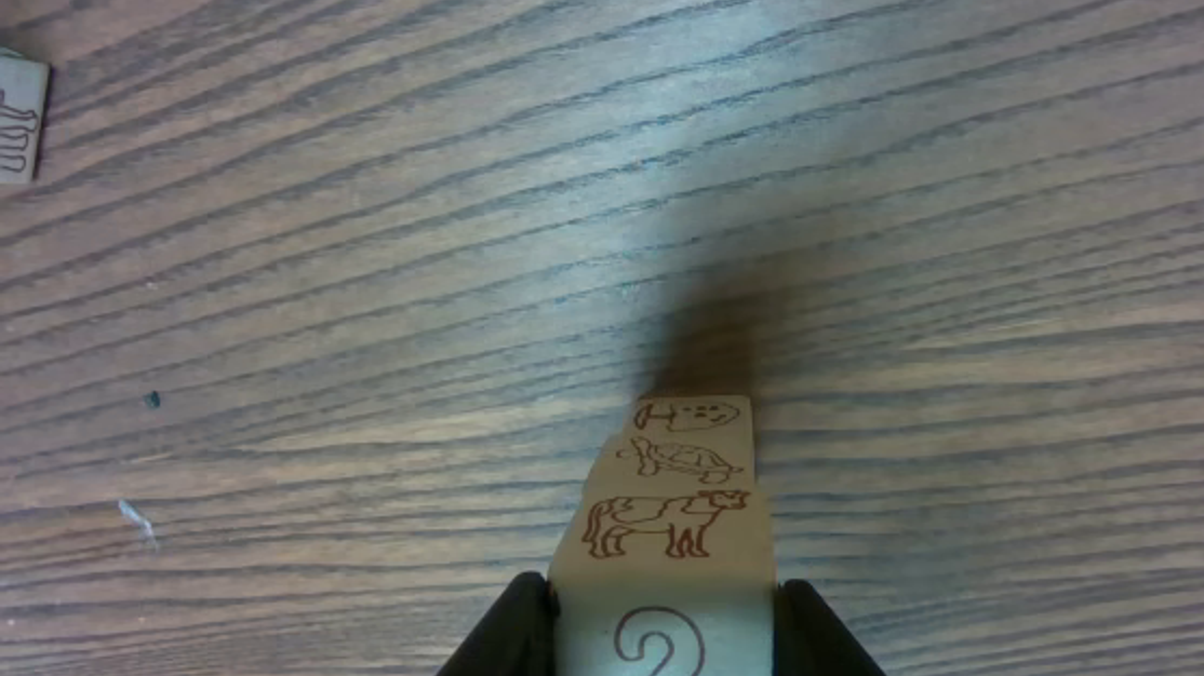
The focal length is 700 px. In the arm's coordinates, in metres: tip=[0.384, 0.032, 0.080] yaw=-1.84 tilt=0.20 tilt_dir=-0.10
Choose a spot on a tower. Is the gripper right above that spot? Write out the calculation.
Tower: pixel (692, 433)
Going straight down, the gripper lands at: (683, 616)
Gap right in the image ≈ -0.001 m
Gap up in the image ≈ 0.006 m
Image right, in the arm's axes = (cos(yaw), sin(yaw)) = (cos(-1.84), sin(-1.84)) = (-0.266, -0.964)
Image up, in the arm's axes = (-sin(yaw), cos(yaw)) = (0.964, -0.266)
Move = gap right × image right + gap up × image up = -0.001 × (-0.266, -0.964) + 0.006 × (0.964, -0.266) = (0.006, -0.001) m
Goal = tip + move = (0.384, 0.032) + (0.006, -0.001) = (0.390, 0.031) m
Distance to move = √(0.006² + (-0.001)²) = 0.006 m
Lined up (within 0.02 m)? 0.006 < 0.02, so yes
